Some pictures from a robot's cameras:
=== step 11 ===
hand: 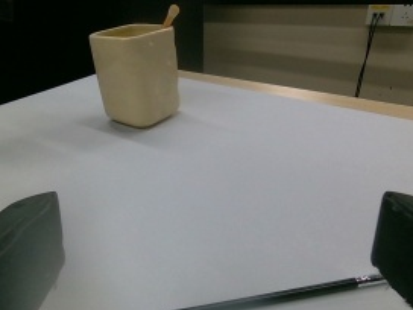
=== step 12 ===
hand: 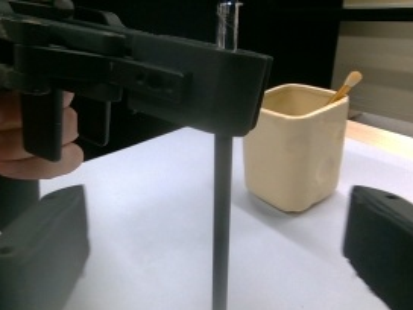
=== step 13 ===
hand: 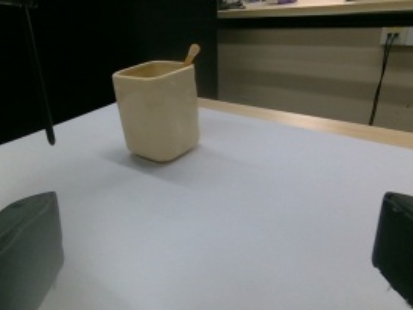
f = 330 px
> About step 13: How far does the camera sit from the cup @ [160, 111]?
38.6 cm
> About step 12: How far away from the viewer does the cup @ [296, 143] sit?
29.7 cm
